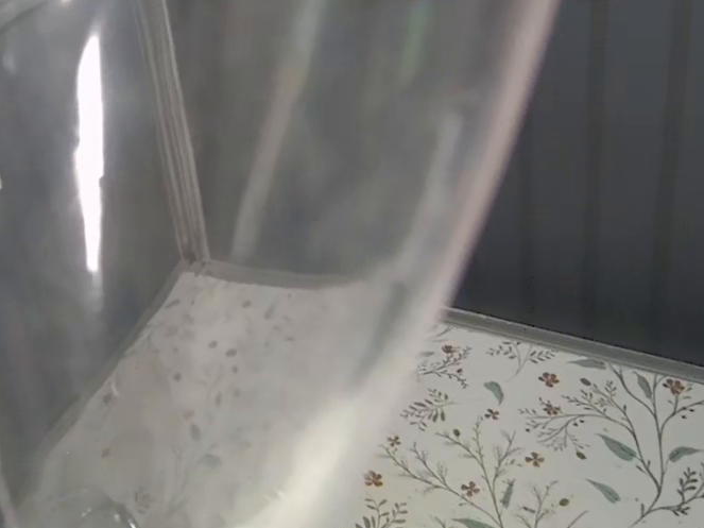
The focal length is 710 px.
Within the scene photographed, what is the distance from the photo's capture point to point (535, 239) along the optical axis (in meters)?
0.84

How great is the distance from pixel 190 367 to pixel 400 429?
2.148ft

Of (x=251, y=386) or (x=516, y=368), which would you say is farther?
(x=516, y=368)

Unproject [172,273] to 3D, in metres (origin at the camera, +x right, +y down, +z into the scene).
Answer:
(-0.029, 0.002, 0.112)

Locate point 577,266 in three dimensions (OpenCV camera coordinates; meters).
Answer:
(0.211, -0.002, 0.842)

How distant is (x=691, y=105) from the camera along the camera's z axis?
708mm

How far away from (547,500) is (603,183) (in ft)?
0.92

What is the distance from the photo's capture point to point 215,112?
109 mm

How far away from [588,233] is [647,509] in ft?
0.82

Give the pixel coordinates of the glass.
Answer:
[148, 112]

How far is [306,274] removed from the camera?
0.399 feet

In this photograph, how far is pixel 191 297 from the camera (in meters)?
0.11

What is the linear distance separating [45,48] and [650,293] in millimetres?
794

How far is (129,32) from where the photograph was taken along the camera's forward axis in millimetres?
103

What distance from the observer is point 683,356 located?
859mm

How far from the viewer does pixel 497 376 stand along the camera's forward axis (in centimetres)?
79.5

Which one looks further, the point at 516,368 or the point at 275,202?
the point at 516,368
